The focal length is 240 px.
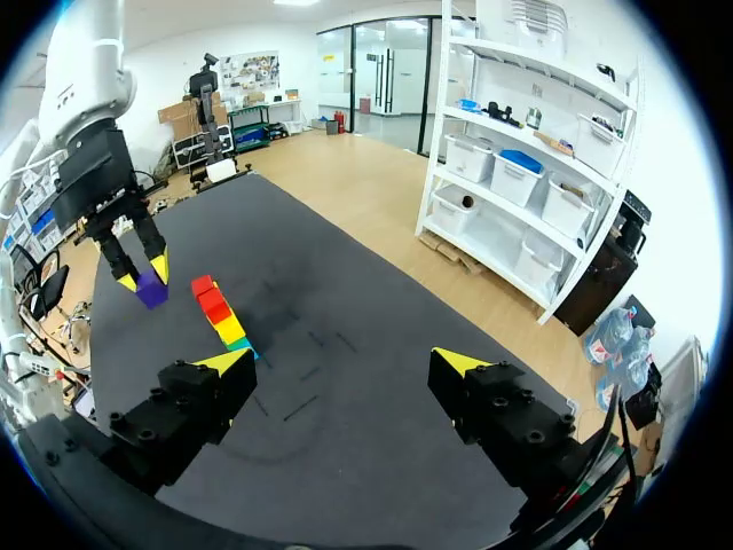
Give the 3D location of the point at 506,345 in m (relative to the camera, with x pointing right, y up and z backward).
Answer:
(0.845, -0.427, -1.071)

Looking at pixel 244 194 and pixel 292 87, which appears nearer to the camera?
pixel 244 194

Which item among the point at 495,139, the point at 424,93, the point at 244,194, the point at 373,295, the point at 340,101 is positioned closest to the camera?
the point at 373,295

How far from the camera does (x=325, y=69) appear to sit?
10.339 ft

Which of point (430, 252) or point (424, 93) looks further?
point (424, 93)

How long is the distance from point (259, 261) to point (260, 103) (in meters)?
3.724

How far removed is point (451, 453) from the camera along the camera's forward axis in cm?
22.9

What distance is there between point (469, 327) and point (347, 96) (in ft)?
13.458

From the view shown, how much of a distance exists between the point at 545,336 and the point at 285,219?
60.11 inches

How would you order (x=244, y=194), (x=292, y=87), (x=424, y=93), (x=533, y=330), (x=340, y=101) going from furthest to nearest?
(x=340, y=101), (x=292, y=87), (x=424, y=93), (x=533, y=330), (x=244, y=194)

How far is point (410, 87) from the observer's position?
256.5 cm

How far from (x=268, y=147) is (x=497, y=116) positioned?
323.7 centimetres

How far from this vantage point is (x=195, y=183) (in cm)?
220.7

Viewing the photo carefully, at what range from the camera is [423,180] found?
243.4cm

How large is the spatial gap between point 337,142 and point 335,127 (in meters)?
0.505

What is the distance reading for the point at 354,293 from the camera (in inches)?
16.89

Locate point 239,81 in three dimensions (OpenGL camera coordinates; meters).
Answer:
(-1.625, 2.707, -2.488)

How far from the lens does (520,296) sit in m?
1.307

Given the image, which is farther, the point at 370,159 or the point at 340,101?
the point at 340,101

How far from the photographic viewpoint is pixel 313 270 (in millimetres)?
469

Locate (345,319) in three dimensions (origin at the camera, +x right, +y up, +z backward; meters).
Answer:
(-0.010, -0.085, -0.391)

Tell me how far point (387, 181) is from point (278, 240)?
2081 millimetres

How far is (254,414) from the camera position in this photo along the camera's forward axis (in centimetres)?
26.8
